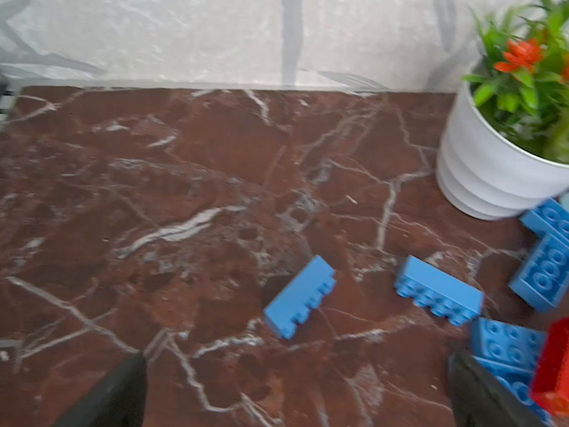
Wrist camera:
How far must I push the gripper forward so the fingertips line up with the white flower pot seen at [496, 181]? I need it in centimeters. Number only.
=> 19.9
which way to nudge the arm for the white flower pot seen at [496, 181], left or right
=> right
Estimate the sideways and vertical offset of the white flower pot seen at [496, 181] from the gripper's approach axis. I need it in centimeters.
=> right by 17.6 and down by 4.6
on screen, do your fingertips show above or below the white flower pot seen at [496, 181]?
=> below
